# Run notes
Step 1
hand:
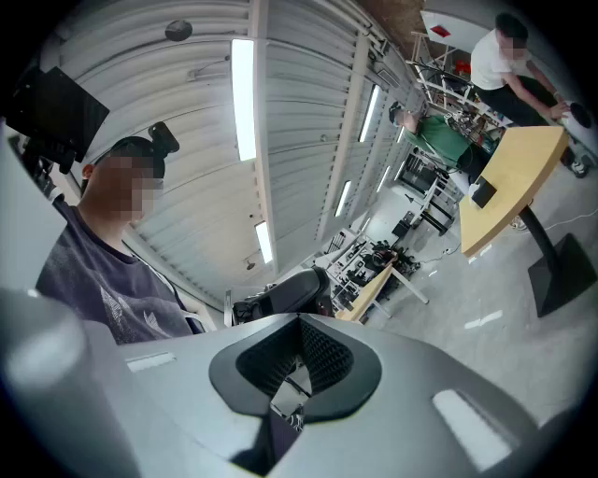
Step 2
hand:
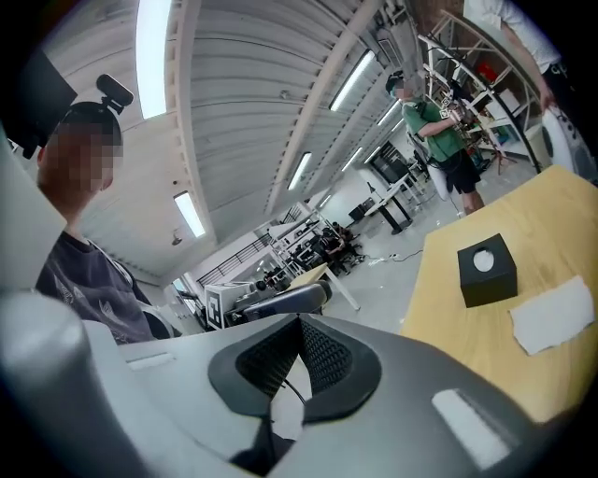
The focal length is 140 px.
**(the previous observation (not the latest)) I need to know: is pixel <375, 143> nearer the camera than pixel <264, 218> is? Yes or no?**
No

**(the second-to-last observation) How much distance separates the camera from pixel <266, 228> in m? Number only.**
2.27

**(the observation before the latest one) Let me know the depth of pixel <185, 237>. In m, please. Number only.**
1.71

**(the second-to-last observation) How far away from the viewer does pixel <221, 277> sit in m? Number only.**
2.80

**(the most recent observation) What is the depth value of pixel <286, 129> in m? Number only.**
2.12

